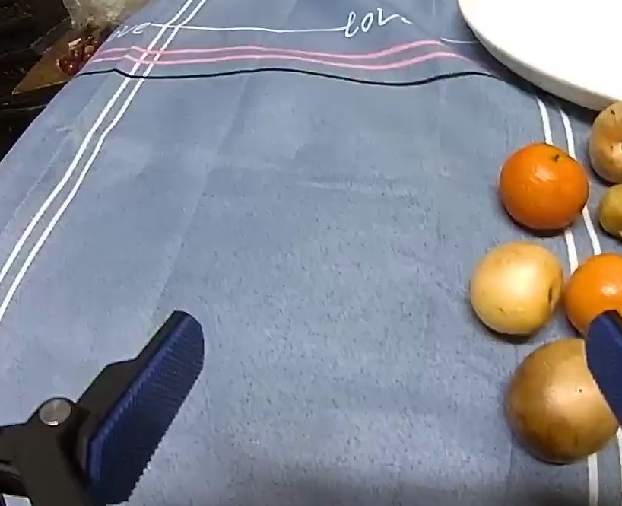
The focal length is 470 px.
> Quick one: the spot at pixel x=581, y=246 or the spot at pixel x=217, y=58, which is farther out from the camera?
the spot at pixel x=217, y=58
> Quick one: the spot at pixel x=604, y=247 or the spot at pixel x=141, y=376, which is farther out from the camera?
the spot at pixel x=604, y=247
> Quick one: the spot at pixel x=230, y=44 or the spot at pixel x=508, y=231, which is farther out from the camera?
the spot at pixel x=230, y=44
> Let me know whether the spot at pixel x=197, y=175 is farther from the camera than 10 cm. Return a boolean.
true
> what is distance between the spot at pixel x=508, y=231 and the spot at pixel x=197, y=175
Looks like 17.8 cm.
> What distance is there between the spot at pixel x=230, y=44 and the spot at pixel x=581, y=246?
30.2 cm or so.
